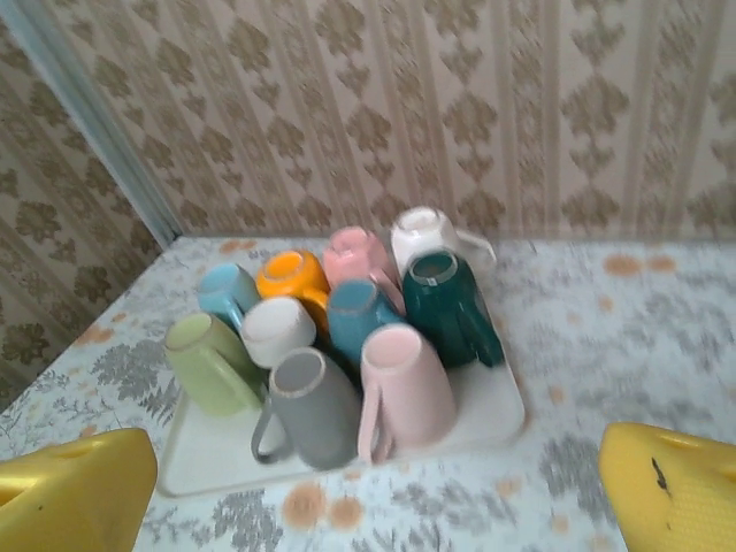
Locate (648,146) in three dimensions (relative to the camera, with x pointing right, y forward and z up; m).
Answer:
(0.316, 0.507, 0.147)

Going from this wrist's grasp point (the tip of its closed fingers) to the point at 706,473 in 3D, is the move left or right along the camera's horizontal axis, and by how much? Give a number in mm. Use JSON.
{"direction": "right", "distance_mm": 50}

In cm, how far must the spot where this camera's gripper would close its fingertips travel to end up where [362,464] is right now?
36.1

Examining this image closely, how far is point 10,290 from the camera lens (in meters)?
0.688

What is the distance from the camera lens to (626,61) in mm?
460

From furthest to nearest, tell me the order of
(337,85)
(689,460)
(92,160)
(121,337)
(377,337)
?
(92,160) → (121,337) → (337,85) → (377,337) → (689,460)

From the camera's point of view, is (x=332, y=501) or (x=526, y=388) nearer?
(x=332, y=501)

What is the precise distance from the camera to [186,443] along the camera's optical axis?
49.5 cm

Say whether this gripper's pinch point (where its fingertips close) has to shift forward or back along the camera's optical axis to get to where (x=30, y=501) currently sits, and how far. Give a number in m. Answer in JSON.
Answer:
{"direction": "back", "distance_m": 0.030}

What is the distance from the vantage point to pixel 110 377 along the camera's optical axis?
617mm

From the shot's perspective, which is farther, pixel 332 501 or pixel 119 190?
pixel 119 190

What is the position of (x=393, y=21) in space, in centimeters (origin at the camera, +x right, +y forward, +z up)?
(2.6, 51.6, 29.4)

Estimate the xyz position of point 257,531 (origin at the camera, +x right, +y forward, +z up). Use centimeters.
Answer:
(-10.3, 40.2, -23.2)

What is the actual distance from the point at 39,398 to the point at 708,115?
0.903 m

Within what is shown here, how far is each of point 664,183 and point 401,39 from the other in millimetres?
355

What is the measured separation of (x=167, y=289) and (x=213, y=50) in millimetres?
380

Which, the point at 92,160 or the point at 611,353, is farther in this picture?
the point at 92,160

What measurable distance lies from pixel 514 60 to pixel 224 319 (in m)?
0.442

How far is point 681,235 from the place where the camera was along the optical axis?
0.561 m

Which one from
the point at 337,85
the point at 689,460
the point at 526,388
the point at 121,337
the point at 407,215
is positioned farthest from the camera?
the point at 121,337

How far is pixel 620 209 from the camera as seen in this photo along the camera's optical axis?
0.569 meters

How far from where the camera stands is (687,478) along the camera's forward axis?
0.069m

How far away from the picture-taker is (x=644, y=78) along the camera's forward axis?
1.525ft

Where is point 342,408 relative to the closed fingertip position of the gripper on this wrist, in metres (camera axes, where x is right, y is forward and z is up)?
(-0.027, 0.305, -0.082)

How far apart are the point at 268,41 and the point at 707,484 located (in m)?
0.650

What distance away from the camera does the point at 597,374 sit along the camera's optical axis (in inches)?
16.96

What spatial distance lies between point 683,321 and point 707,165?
0.188 metres
